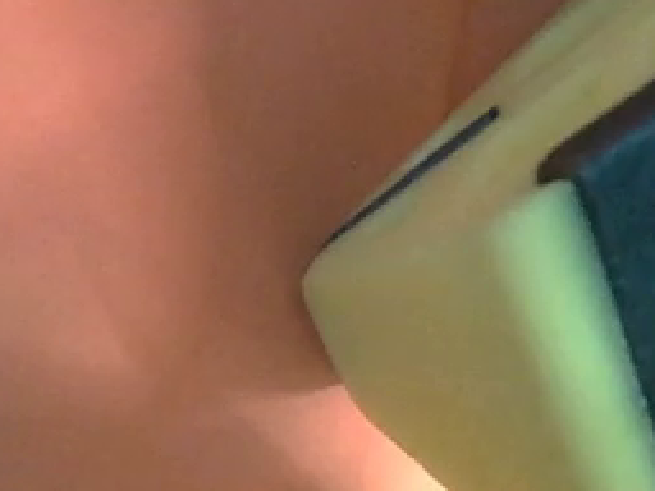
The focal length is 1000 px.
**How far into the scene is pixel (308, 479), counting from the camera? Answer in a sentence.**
The estimated depth of pixel (308, 479) from the camera is 3.6 inches.

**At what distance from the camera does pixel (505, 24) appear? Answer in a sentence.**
Pixel (505, 24) lies at roughly 3.7 inches from the camera.

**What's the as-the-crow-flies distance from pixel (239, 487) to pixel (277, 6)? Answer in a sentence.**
Between pixel (239, 487) and pixel (277, 6), the distance is 1.6 inches.

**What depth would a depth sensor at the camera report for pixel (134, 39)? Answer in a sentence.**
Looking through the camera, pixel (134, 39) is about 3.1 inches away.

